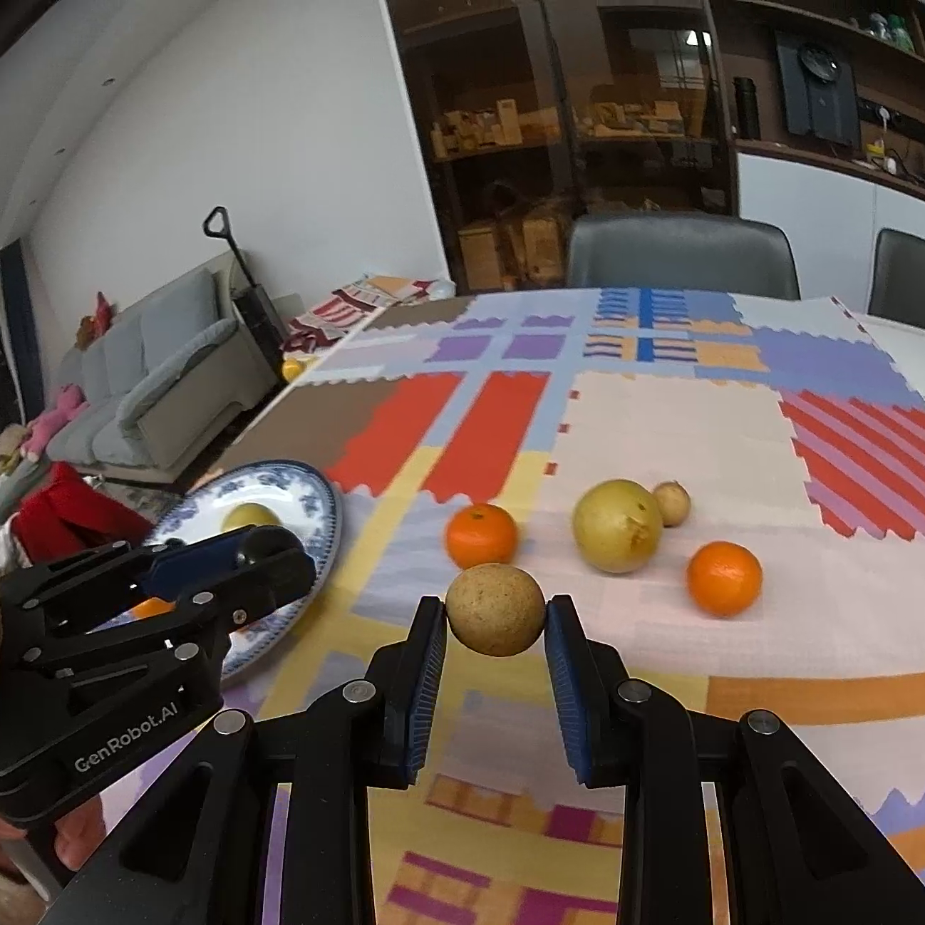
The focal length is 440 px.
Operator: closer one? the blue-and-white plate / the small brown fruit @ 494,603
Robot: The small brown fruit.
